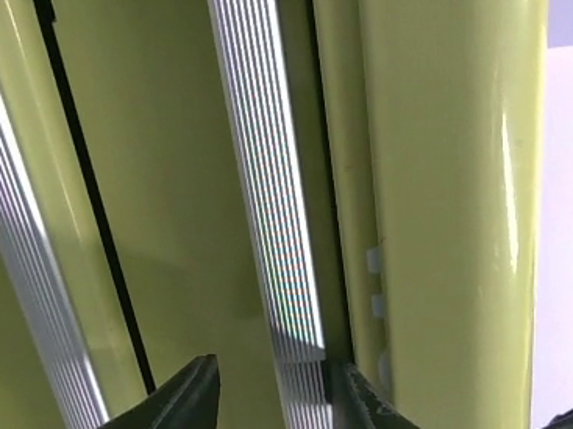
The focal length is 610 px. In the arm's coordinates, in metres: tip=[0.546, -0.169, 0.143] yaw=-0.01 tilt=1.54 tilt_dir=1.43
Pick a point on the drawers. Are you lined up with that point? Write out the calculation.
Drawers: pixel (175, 202)
Going straight down, the gripper lands at: (48, 390)
Error right in the picture ~ -0.042 m (measured parallel to the ground, though from here the point appears right of the landing spot)
Error up in the picture ~ 0.020 m
Picture right, in the arm's axes = (cos(yaw), sin(yaw)) = (cos(-0.01), sin(-0.01)) = (1.000, -0.010)
Picture up, in the arm's axes = (-sin(yaw), cos(yaw)) = (0.010, 1.000)
Move = error right * picture right + error up * picture up = -0.042 * (1.000, -0.010) + 0.020 * (0.010, 1.000) = (-0.042, 0.020) m
New position = tip + move = (0.546, -0.169) + (-0.042, 0.020) = (0.504, -0.149) m
Length of the move = sqrt((-0.042)**2 + 0.020**2) = 0.047 m
Lined up (within 0.02 m)? 0.047 >= 0.02, so no
